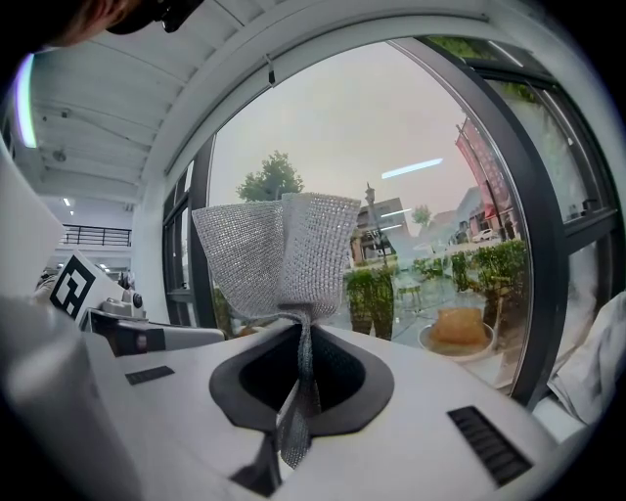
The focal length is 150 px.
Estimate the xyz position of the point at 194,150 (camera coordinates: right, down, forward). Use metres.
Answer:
(-0.927, -0.797, 0.850)

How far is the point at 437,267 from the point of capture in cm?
40.0

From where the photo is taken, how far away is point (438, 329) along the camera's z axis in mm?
374

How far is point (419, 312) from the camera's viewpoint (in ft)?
1.38

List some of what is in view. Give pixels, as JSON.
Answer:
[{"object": "window glass", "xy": [390, 214]}, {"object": "cloth", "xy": [280, 250]}]

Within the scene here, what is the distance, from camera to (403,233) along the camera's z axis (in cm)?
46.8

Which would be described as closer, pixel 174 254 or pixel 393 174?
pixel 393 174

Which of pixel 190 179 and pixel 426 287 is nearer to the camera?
pixel 426 287

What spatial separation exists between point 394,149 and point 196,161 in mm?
1332

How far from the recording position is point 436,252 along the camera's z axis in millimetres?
405

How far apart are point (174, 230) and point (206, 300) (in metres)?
0.82

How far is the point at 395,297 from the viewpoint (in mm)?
468

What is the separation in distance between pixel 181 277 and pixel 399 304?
1.59 metres

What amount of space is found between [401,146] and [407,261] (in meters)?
0.45

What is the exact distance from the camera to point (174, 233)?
1066 millimetres

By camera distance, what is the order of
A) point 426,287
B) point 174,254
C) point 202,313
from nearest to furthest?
point 426,287
point 202,313
point 174,254

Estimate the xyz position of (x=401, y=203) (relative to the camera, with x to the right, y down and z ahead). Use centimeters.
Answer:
(32.7, -17.1, 47.0)

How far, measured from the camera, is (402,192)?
46.7cm
